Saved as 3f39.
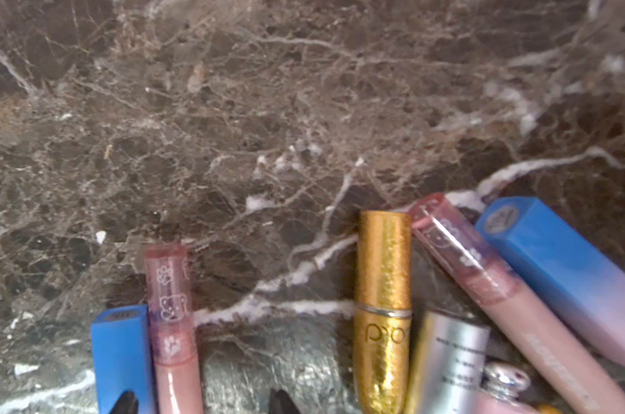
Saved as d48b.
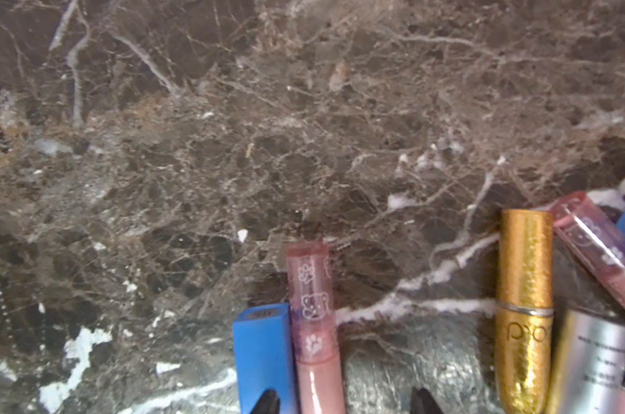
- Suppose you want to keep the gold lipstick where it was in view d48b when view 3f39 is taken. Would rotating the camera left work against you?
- no
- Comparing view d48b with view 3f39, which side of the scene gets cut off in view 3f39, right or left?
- left
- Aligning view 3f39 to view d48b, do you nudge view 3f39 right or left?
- right
